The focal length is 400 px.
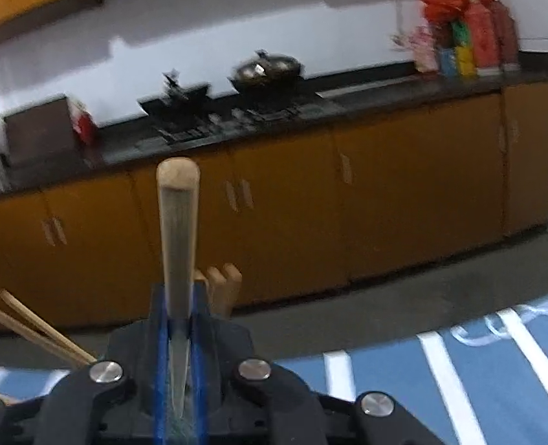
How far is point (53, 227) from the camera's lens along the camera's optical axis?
1415 millimetres

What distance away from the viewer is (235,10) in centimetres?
170.9

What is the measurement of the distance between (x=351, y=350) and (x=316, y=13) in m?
1.50

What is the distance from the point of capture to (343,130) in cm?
140.9

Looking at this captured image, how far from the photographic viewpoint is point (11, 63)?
1.64 metres

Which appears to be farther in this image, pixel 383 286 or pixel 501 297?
pixel 383 286

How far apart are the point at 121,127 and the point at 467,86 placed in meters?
1.62

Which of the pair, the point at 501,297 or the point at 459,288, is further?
the point at 459,288

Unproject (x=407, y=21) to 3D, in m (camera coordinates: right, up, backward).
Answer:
(0.750, 1.002, -1.801)

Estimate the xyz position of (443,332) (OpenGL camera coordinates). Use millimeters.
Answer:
(239, -150, -499)

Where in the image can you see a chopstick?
[178,228]

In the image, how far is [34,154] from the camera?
1.77 metres

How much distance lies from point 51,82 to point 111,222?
923 millimetres

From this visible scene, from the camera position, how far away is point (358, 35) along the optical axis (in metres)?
1.81

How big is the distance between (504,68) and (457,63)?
0.25 m

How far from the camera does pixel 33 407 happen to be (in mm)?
64

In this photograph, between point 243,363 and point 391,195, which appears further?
point 391,195

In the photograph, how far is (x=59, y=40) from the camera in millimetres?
1643
